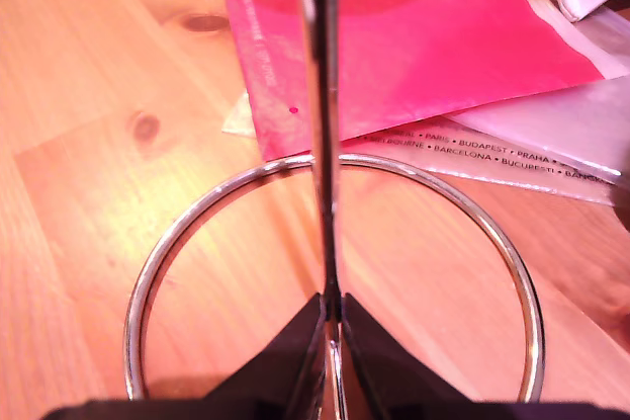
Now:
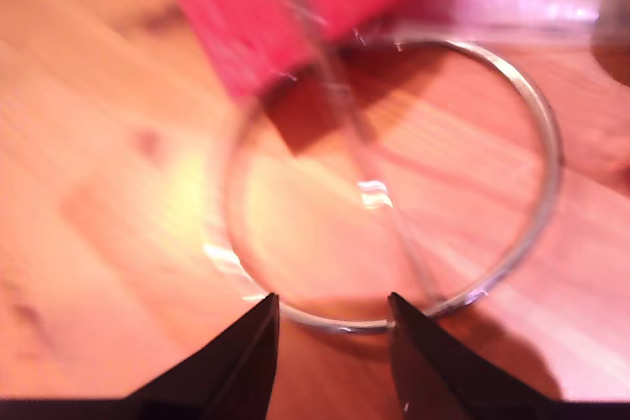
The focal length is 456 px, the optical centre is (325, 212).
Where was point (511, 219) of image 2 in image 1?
[501, 329]
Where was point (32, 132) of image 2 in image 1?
[23, 74]
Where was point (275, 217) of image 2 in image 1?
[253, 245]
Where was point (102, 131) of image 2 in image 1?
[99, 99]
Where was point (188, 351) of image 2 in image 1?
[99, 360]
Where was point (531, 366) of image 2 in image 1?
out of view
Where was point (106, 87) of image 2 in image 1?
[121, 61]
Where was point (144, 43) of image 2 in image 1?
[177, 37]
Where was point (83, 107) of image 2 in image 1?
[88, 71]
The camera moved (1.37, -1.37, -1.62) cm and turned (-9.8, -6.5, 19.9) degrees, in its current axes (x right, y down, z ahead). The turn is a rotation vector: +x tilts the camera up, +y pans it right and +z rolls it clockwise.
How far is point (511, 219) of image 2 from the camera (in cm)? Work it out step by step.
Match in image 1: (501, 329)
Lens distortion: small
Corrected for the turn = (501, 329) rotated by (9.8, 6.5, -19.9) degrees = (576, 176)
Disparity in x = 576 − 511 = 65 px
Pixels from centre = 576 − 325 = 251 px
Depth = (focal length × move right − pixels from centre × move ahead) / disparity = (456 × 1.37 − 251 × (-1.62)) / 65 = (624.72 − (-406.62)) / 65 = 1031.34 / 65 = 15.9 cm
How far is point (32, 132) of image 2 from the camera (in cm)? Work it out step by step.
Match in image 1: (23, 74)
Lens distortion: small
Corrected for the turn = (23, 74) rotated by (9.8, 6.5, -19.9) degrees = (40, 102)
Disparity in y = 102 − 132 = -30 px
Pixels from centre = 102 − 212 = -110 px
Depth = (focal length × move down − pixels from centre × move ahead) / disparity = (456 × (-1.37) − (-110) × (-1.62)) / (-30) = (-624.72 − 178.2) / (-30) = -802.92 / (-30) = 26.8 cm
